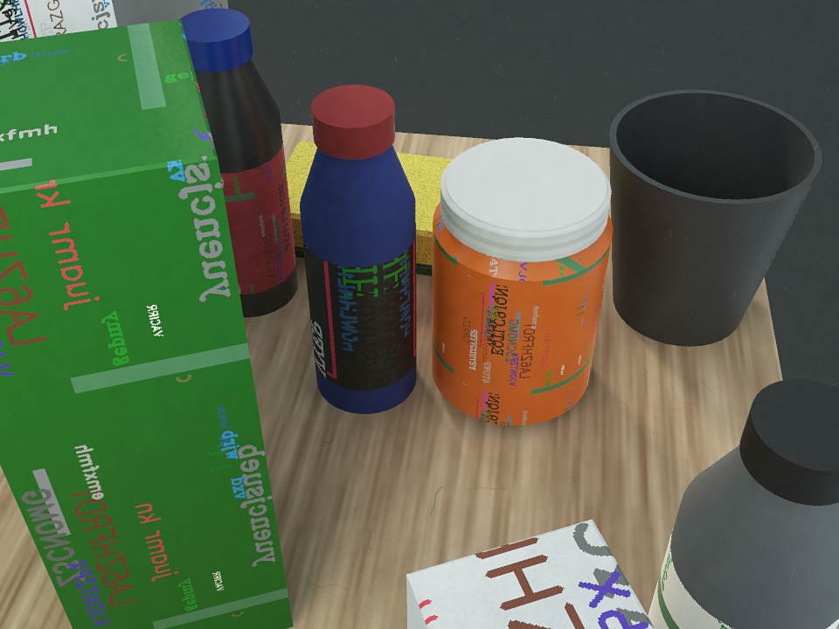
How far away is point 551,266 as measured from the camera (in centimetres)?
37.2

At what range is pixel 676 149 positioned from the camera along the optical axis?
0.477 metres

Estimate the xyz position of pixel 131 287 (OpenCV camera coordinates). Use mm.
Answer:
(-70, -6, 243)

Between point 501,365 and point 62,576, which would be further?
point 501,365

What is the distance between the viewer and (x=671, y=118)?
0.467 m

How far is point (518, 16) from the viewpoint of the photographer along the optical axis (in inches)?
99.85

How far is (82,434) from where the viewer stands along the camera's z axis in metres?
0.270

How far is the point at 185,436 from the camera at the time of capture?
282mm

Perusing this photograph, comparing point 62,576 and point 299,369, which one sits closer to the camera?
point 62,576

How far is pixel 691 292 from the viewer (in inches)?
17.34

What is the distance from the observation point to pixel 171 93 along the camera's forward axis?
0.809ft

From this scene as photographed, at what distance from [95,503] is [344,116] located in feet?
0.511

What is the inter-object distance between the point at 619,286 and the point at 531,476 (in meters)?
0.110

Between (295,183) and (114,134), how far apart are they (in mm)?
287

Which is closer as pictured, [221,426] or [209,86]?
[221,426]

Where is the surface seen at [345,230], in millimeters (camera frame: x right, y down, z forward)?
(-27, -31, 372)

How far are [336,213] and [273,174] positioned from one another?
82 mm

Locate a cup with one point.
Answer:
(694, 240)
